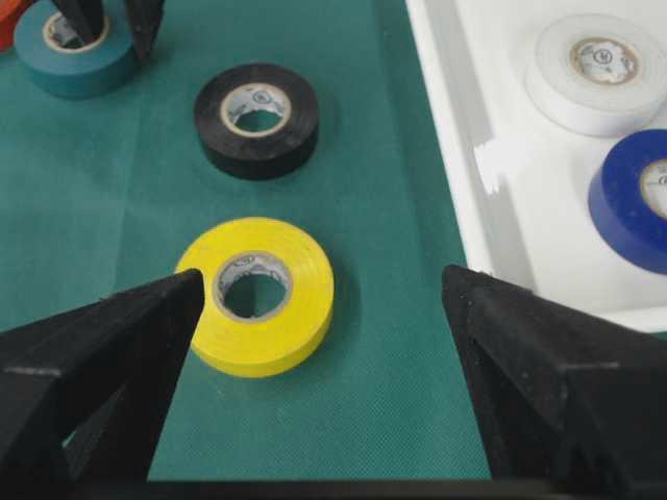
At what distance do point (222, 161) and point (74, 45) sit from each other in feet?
0.42

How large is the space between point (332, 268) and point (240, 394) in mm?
78

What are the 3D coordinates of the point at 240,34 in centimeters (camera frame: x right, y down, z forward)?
(-3.1, -14.0, 43.5)

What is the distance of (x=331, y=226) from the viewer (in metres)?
0.36

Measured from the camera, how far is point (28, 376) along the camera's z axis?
0.10 meters

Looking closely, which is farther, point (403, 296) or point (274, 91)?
point (274, 91)

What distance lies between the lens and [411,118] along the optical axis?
1.294 feet

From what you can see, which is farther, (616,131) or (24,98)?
(24,98)

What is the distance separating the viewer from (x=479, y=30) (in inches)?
16.62

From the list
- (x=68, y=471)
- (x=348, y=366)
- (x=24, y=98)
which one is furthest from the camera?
(x=24, y=98)

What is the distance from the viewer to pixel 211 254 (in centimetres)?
33.5

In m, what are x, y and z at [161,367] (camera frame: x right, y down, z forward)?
(-0.026, 0.022, 0.141)

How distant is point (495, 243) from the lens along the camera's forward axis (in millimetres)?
350

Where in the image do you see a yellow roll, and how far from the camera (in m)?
(282, 333), 0.312 m

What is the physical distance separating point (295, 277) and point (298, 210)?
0.06 metres

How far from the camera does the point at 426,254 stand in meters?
0.35

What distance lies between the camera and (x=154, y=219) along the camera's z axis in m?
0.38

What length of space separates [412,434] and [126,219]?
187 mm

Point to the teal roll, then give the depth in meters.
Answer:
(78, 68), 0.405 meters
